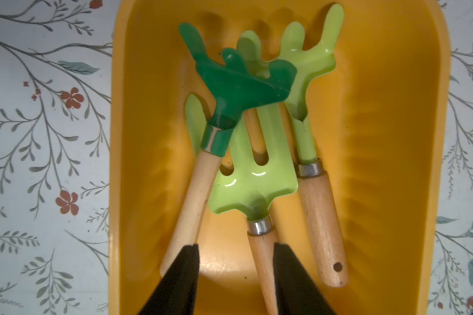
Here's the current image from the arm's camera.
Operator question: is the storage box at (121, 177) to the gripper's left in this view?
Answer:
yes
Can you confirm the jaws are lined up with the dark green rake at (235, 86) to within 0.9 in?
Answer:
no
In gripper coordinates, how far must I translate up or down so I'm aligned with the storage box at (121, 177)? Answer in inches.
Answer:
up: 1.1
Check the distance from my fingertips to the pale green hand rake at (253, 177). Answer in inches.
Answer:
2.6
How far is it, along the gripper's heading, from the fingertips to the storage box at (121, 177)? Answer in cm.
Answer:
1.7
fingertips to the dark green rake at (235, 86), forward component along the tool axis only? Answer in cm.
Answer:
7.0
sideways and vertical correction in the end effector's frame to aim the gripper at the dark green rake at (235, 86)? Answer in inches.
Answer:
right: 0.1, up: 2.2
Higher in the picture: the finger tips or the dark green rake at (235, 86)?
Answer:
the dark green rake at (235, 86)
